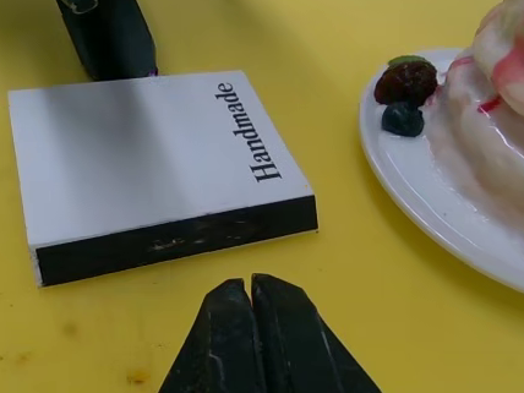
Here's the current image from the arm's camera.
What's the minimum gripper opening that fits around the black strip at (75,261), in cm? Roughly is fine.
1 cm
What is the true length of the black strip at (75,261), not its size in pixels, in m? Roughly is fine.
0.08 m
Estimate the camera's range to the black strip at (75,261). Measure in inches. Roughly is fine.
5 in
